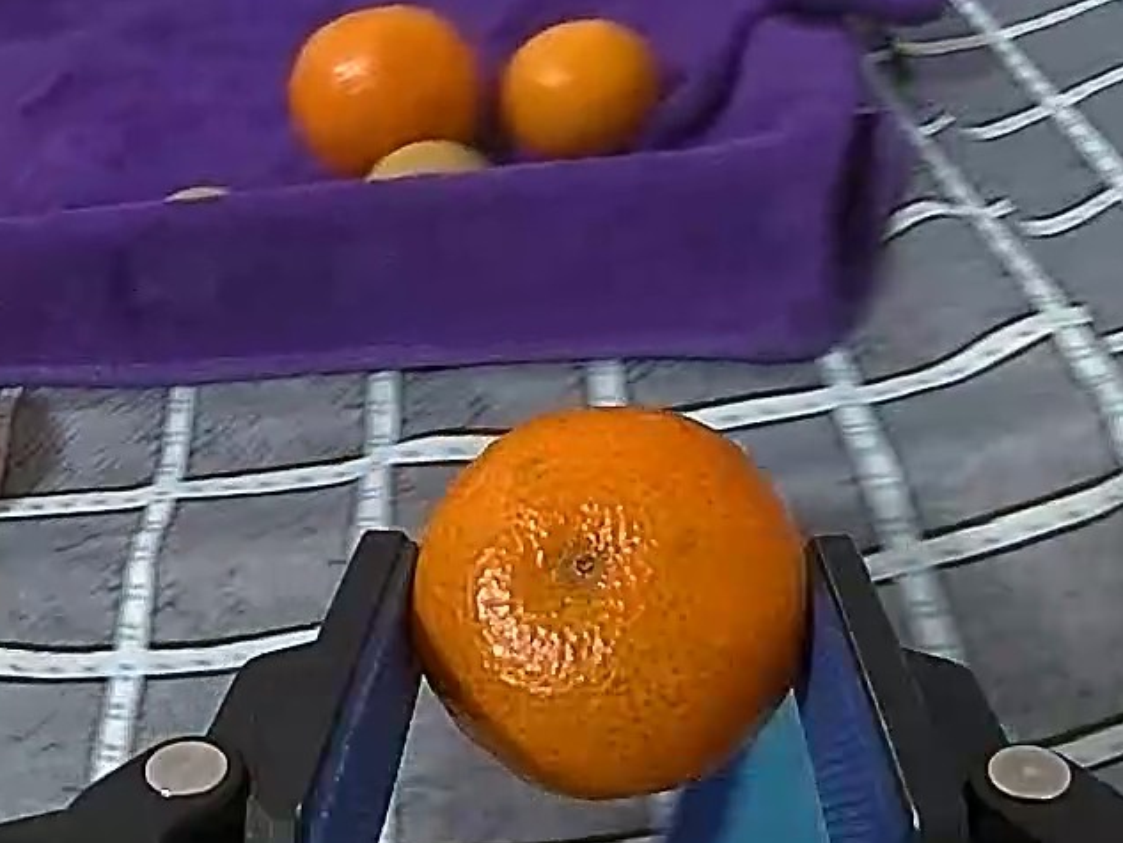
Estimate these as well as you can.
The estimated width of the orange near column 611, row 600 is 0.040 m.
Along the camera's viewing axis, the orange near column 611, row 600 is 0.099 m out.
